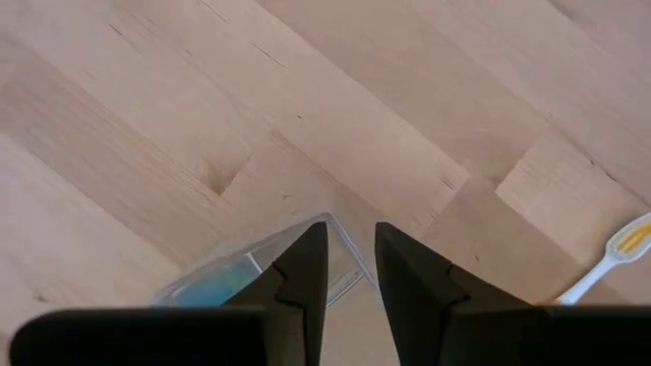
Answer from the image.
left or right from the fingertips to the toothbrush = Right.
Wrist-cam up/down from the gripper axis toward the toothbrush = Down.
